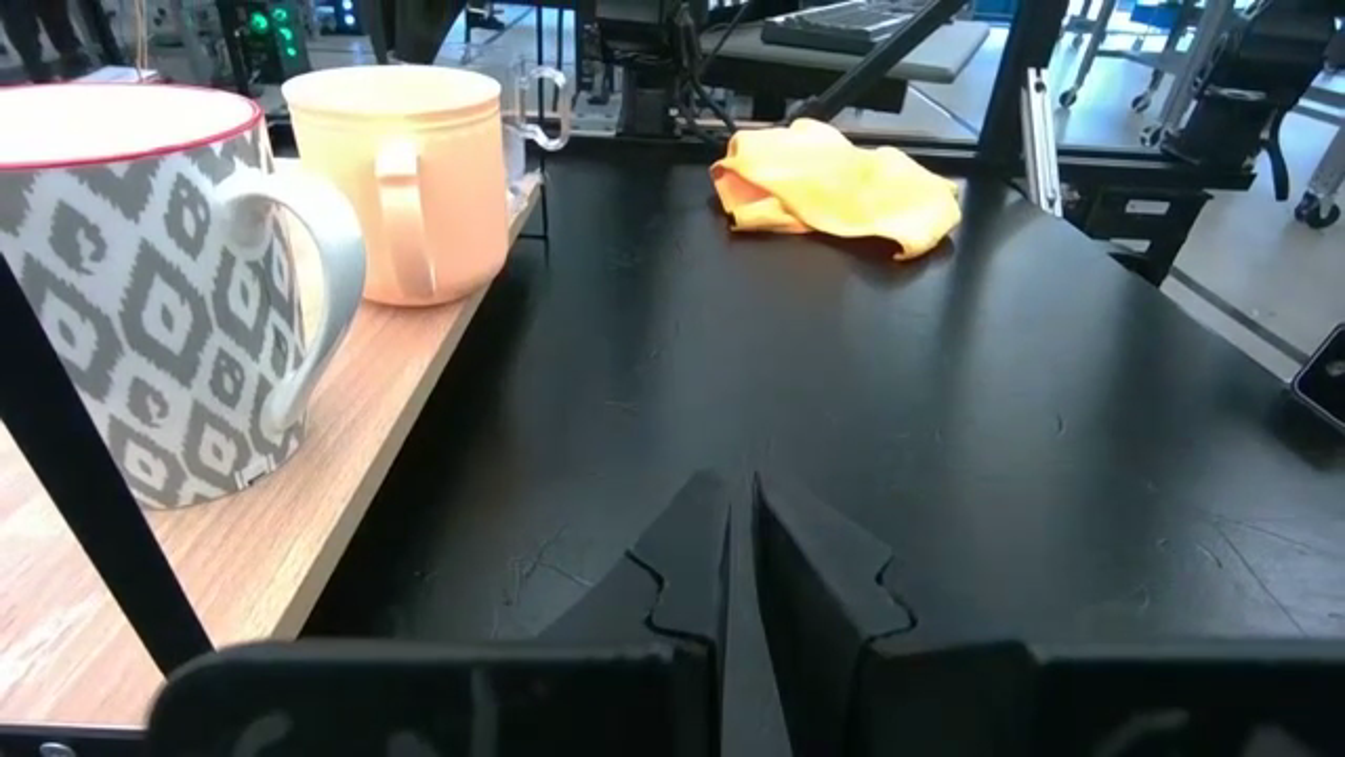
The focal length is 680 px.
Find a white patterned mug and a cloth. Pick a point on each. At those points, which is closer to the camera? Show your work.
White patterned mug: at (141, 190), depth ≈ 13.5 cm
Cloth: at (801, 181), depth ≈ 54.7 cm
Comparison: 13.5 < 54.7
Closer: white patterned mug
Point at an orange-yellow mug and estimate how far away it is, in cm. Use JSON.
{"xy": [394, 123], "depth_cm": 25.1}
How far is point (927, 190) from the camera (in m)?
0.562
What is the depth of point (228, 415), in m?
0.165
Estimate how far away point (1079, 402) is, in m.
0.362
